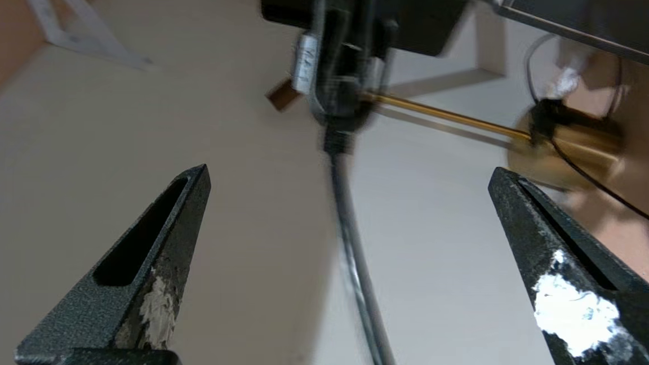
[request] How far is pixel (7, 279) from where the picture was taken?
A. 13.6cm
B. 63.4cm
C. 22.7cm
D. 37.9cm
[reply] D
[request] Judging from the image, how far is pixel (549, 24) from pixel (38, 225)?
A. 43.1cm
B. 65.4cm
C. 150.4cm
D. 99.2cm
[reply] B
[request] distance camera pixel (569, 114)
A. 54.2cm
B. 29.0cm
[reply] A
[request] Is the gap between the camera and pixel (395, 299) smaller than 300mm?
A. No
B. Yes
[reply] A
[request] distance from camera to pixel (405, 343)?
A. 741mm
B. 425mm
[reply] B
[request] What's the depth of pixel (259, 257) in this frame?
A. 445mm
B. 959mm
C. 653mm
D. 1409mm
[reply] A
